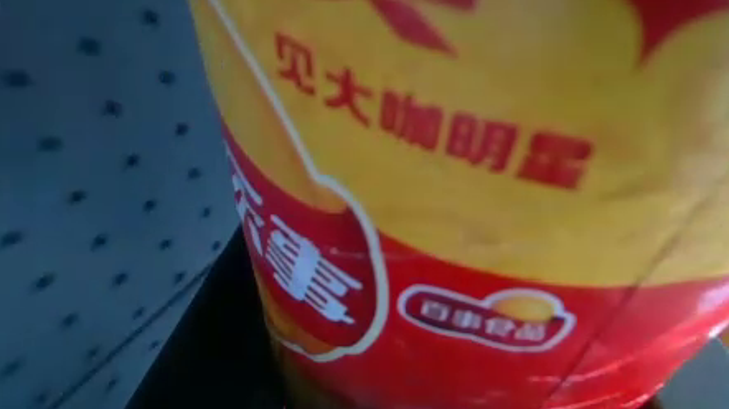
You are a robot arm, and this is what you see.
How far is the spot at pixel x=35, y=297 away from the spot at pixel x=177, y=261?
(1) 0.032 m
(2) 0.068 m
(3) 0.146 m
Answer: 2
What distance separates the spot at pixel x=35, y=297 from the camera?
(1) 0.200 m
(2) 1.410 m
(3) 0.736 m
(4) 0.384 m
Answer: 1
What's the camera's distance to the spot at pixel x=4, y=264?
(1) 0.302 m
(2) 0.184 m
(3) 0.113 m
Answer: 2
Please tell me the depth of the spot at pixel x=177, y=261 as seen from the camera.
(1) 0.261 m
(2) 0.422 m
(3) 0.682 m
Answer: 1
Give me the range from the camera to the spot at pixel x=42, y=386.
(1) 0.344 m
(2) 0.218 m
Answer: 2
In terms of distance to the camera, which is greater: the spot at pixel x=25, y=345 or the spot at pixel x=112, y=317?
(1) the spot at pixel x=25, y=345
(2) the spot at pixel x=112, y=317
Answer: 2
